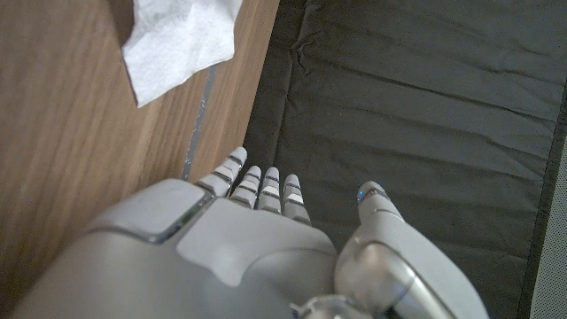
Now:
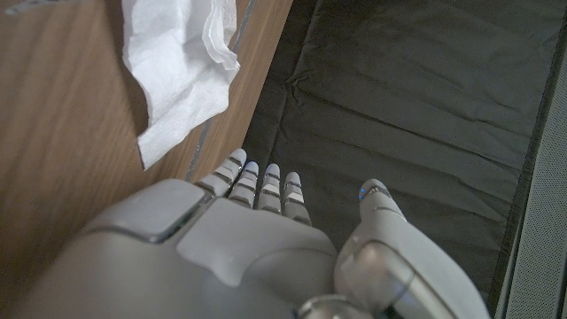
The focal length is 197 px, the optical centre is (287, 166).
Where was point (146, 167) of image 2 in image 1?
[140, 103]
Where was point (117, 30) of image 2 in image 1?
out of view
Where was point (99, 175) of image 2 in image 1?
[71, 88]
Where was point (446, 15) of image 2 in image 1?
out of view
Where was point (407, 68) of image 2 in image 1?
[423, 21]
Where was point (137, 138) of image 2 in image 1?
[123, 53]
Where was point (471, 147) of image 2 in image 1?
[499, 102]
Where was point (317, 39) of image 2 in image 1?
out of view
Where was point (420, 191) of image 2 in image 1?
[445, 155]
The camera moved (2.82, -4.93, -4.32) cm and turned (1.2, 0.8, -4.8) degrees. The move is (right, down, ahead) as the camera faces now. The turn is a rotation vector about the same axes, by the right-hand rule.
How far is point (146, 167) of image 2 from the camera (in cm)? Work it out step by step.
Same point in image 1: (140, 103)
Lens distortion: small
Without the rotation = (140, 103) rotated by (-1.2, -0.8, 4.8) degrees = (142, 95)
Shift in y = 95 - 167 = -72 px
Pixels from centre = 95 - 166 = -71 px
Depth = (focal length × move down - pixels from centre × move ahead) / shift = (197 × (-4.93) - (-71) × (-4.32)) / (-72) = (-971.21 - 306.72) / (-72) = -1277.93 / (-72) = 17.7 cm
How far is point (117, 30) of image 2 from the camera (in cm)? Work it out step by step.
Same point in image 1: out of view, so can't triangulate
Depth ≈ 12.0 cm
